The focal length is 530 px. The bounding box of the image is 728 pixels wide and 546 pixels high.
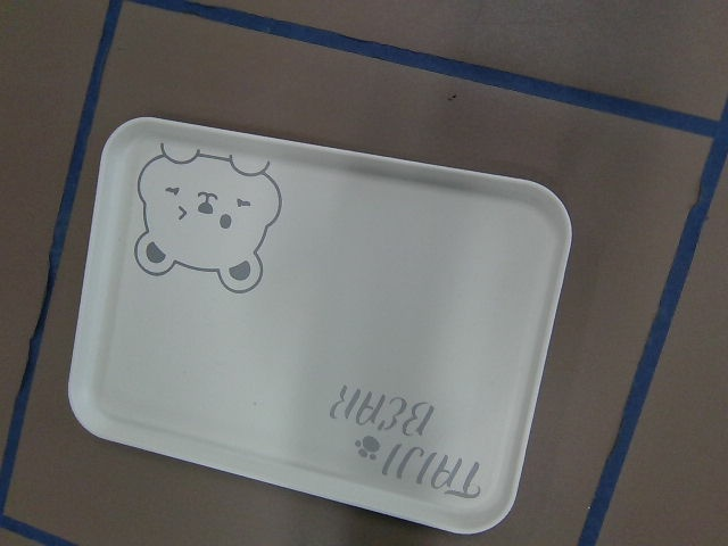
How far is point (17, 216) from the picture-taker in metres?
0.380

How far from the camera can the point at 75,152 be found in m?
0.370

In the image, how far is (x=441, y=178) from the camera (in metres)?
0.328

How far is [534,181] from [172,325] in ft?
0.843

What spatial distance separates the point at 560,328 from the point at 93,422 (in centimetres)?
32.2

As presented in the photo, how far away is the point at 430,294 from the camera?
33.4cm

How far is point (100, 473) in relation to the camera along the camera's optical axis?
14.87 inches

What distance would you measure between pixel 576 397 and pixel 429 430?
0.306 feet

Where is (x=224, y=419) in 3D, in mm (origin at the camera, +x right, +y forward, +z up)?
(-96, 359, -101)

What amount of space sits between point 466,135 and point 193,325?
0.220 meters

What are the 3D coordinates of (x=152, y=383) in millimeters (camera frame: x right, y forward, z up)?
(-148, 366, -78)

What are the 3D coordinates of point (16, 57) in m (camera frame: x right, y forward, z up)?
(-0.250, 0.374, 0.153)

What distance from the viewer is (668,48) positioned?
0.308 m

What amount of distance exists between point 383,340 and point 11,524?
1.041ft

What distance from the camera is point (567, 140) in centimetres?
31.9

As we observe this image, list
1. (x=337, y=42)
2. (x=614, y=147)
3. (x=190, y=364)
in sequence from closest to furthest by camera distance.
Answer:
1. (x=614, y=147)
2. (x=337, y=42)
3. (x=190, y=364)

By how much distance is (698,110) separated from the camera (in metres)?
0.307

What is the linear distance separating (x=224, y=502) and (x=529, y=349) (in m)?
0.231

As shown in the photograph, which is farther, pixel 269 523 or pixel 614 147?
pixel 269 523

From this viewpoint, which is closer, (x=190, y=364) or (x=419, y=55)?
(x=419, y=55)

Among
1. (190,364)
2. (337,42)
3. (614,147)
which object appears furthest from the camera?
(190,364)

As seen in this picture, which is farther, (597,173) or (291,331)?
(291,331)

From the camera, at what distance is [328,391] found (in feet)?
1.140
